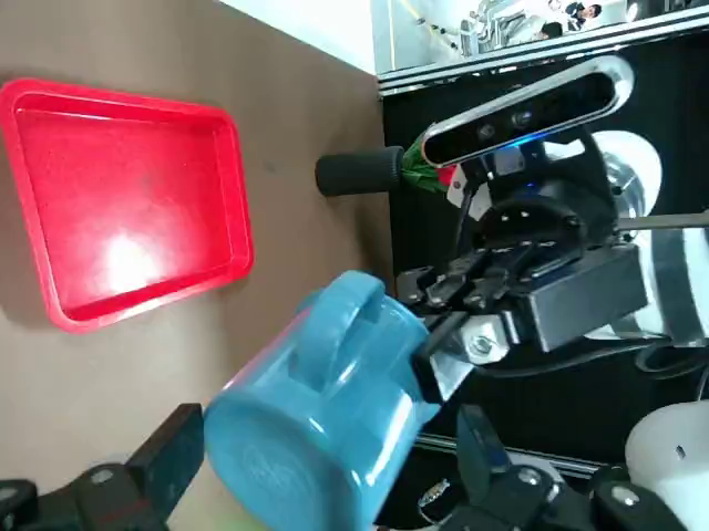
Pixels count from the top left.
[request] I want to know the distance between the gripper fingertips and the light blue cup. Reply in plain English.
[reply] 2.5 cm.
